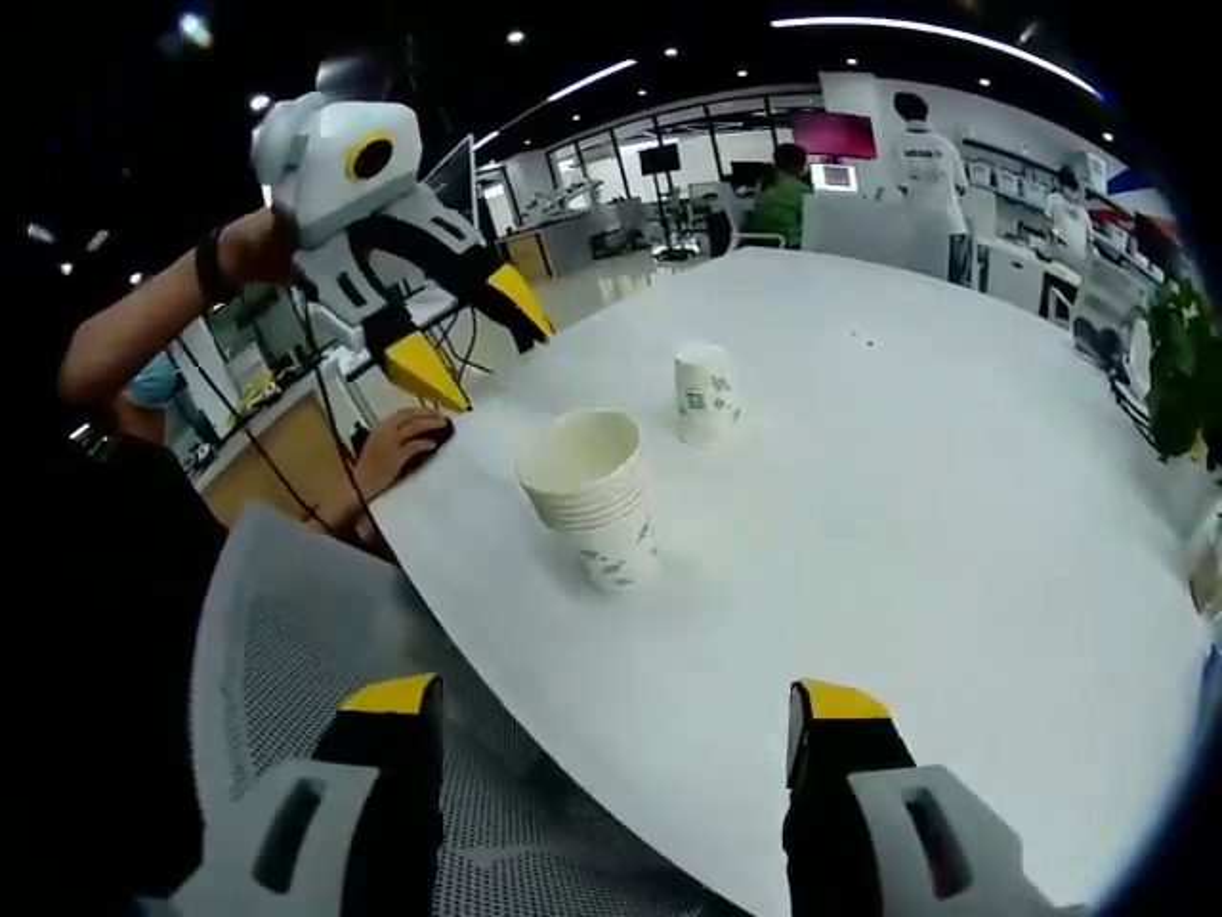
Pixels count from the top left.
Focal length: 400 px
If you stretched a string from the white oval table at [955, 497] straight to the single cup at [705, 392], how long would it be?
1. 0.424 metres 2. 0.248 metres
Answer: 2
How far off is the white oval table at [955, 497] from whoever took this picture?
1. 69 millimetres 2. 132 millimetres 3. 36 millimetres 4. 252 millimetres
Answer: 4
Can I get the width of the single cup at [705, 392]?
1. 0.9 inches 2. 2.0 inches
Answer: 2
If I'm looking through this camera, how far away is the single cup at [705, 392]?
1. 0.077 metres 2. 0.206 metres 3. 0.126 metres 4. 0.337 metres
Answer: 4
